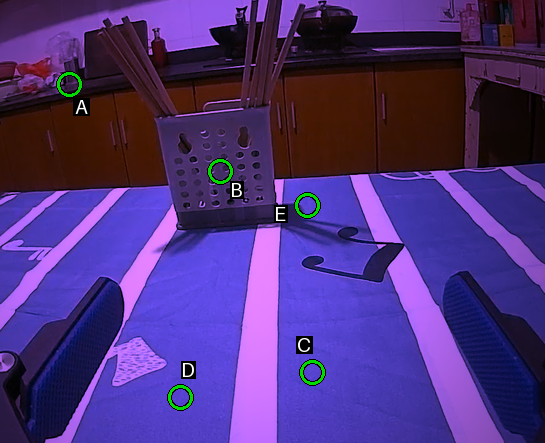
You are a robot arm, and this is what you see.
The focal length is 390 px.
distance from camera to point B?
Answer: 447 millimeters.
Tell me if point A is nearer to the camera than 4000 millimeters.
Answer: Yes.
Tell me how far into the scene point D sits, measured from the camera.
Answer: 243 millimeters.
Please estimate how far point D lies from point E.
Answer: 326 millimeters.
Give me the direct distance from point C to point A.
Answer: 2260 millimeters.
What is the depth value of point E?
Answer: 514 millimeters.
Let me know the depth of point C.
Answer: 256 millimeters.
